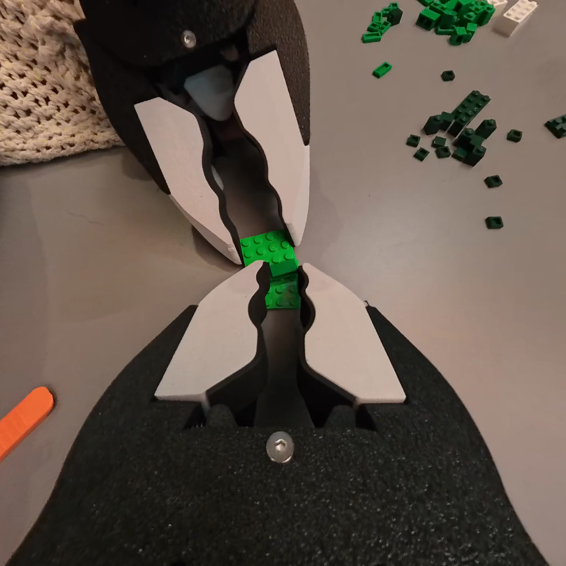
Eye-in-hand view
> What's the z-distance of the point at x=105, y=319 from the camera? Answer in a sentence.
The point at x=105, y=319 lies at roughly 15.0 centimeters from the camera.
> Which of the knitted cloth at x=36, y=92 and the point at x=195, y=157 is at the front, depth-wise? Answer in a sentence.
Between the knitted cloth at x=36, y=92 and the point at x=195, y=157, the one that comes first in depth is the point at x=195, y=157.
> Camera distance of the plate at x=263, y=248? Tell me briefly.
The plate at x=263, y=248 is at a depth of 15.1 centimeters.
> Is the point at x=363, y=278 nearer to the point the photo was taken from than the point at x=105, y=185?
Yes.
